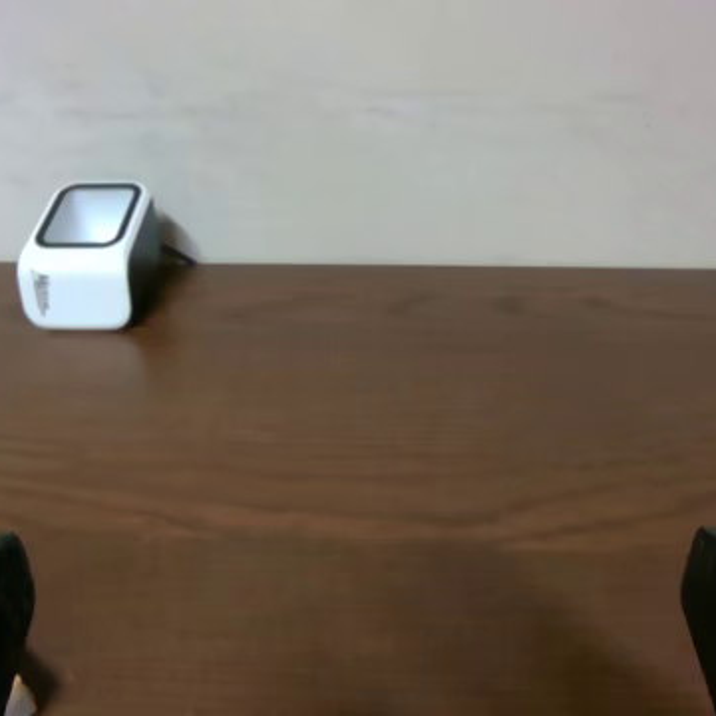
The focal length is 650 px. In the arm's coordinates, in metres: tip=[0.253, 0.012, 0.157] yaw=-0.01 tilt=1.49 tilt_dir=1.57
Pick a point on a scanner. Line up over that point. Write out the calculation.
Scanner: pixel (88, 253)
Going straight down, the gripper lands: below the picture
Error right in the picture ≈ -0.201 m
Error up in the picture ≈ 0.382 m
Picture right, in the arm's axes = (cos(yaw), sin(yaw)) = (cos(-0.01), sin(-0.01)) = (1.000, -0.010)
Picture up, in the arm's axes = (-sin(yaw), cos(yaw)) = (0.010, 1.000)
Move = error right × picture right + error up × picture up = -0.201 × (1.000, -0.010) + 0.382 × (0.010, 1.000) = (-0.197, 0.384) m
New position = tip + move = (0.253, 0.012) + (-0.197, 0.384) = (0.056, 0.396) m
Distance to move = √((-0.197)² + 0.384²) = 0.432 m
Lined up before the move (within 0.02 m)? 0.432 ≥ 0.02, so no
